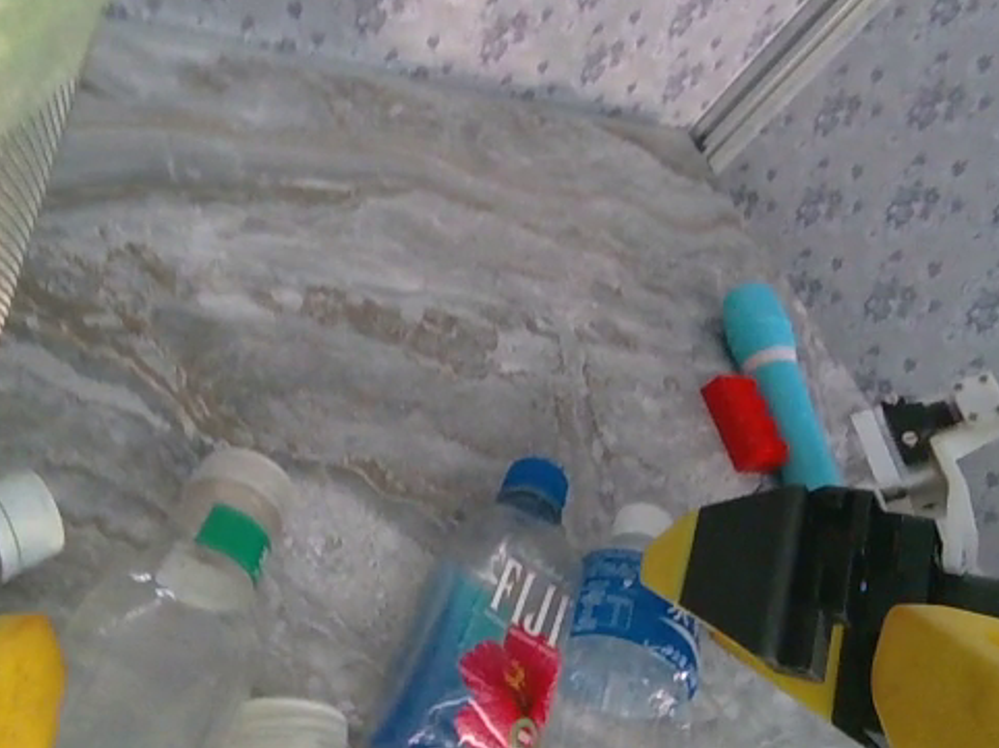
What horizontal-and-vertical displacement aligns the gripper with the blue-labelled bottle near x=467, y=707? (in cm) 0.3 cm to the right, then 16.1 cm down
